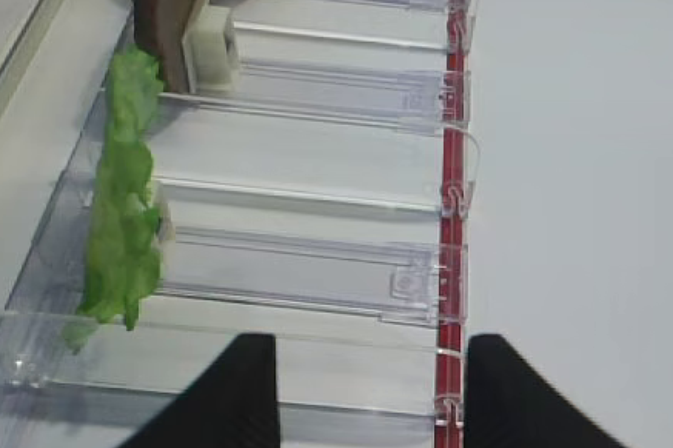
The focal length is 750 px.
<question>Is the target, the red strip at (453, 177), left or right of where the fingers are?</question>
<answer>For the red strip at (453, 177), it's right.</answer>
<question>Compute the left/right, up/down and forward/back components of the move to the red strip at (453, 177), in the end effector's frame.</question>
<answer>Move the gripper 4.0 cm to the right, 5.2 cm down and 25.3 cm forward.</answer>
